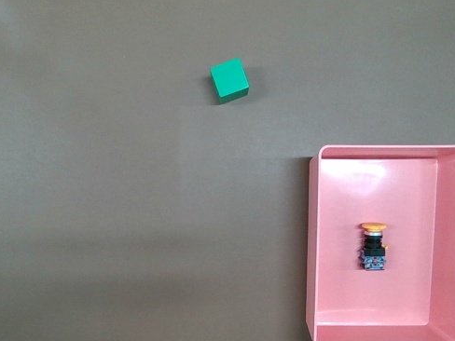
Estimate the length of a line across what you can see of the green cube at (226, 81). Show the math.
Actual size ≈ 5.1 cm
Edges: (215, 85), (246, 75)
Apparent size = √((246 − 215)² + (85 − 75)²) = 33 px
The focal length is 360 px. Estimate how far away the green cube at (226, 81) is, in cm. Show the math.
Depth = focal length × actual size / apparent size = 360 × 5.1 / 33 = 55.6 cm
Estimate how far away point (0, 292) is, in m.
0.66
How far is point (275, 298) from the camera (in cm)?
65.2
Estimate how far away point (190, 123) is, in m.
0.62
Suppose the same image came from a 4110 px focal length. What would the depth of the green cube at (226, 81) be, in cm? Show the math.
Depth = focal length × actual size / apparent size = 4110 × 5.1 / 33 = 635.2 cm
